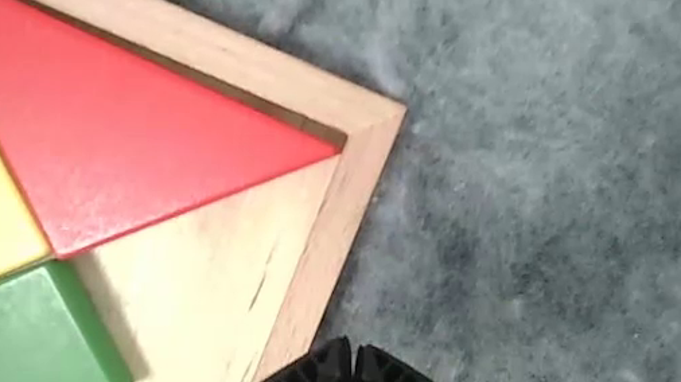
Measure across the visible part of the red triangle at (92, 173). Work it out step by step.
Physical span ≈ 4.8 cm
Edge pixels: (55, 253), (146, 59)
Span in pixels = √((146 − 55)² + (253 − 59)²) = 214 px
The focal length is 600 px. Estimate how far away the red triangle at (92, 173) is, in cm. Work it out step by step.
Distance = focal length × physical span ÷ span in pixels = 600 × 4.8 ÷ 214 = 13.5 cm
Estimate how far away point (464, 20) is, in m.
0.14
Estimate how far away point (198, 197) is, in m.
0.14
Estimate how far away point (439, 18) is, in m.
0.14
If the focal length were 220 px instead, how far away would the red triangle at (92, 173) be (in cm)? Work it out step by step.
Distance = focal length × physical span ÷ span in pixels = 220 × 4.8 ÷ 214 = 4.9 cm
